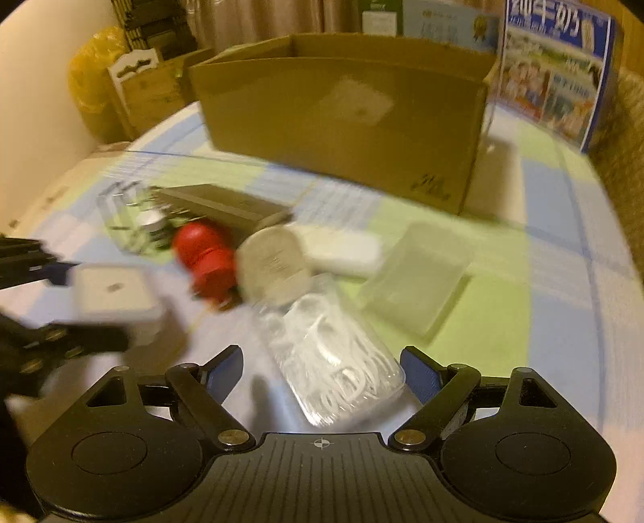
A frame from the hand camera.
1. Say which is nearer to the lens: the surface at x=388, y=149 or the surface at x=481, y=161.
surface at x=388, y=149
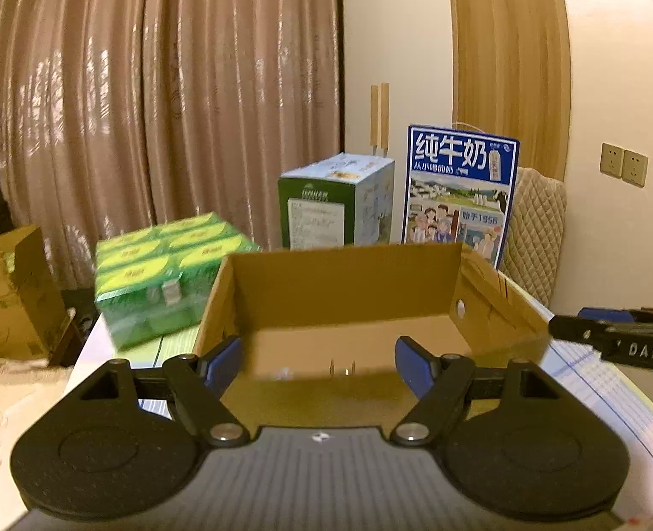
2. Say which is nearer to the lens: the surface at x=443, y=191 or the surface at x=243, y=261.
surface at x=243, y=261
